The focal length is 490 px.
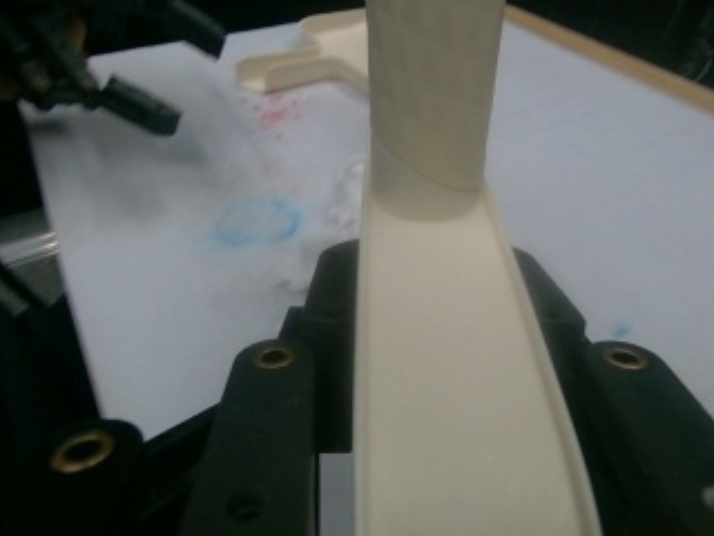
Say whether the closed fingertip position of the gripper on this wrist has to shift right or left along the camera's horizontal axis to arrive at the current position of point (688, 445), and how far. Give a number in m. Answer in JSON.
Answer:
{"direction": "right", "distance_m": 0.024}

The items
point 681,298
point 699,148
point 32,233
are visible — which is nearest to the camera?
point 681,298

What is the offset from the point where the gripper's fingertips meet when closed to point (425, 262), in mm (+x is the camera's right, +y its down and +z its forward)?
(-2, -7, -23)

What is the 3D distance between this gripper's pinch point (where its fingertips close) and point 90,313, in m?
0.199

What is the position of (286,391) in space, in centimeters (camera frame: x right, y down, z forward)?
(-0.9, 1.7, 6.6)

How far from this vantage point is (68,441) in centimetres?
6.2

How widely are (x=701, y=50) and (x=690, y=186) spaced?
167.9cm

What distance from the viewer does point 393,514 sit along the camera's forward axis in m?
0.057

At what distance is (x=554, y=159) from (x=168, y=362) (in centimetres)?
28.7

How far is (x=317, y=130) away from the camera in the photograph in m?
0.371

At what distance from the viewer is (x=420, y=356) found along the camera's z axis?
0.244 feet

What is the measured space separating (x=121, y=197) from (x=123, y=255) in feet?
0.185

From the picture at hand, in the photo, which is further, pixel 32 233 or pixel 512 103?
pixel 32 233

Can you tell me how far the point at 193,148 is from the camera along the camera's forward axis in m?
0.353

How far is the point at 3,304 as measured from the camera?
13.48 inches

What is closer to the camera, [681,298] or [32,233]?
[681,298]

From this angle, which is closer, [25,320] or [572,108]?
[25,320]

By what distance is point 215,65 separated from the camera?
1.479 ft

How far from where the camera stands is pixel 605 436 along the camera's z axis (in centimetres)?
6.1

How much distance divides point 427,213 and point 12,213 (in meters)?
1.431

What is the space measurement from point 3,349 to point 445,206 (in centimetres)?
28.2

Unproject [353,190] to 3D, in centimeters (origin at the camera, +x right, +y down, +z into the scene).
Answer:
(-0.2, -5.0, 31.7)

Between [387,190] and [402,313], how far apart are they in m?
0.030

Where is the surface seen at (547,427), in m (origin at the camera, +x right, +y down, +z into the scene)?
(0.026, 0.022, 0.064)

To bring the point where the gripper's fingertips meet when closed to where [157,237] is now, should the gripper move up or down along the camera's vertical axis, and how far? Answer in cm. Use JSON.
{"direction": "up", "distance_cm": 2.4}

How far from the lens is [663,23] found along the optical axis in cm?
140.5

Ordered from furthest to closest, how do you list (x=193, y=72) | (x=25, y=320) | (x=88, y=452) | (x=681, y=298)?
(x=193, y=72) → (x=25, y=320) → (x=681, y=298) → (x=88, y=452)
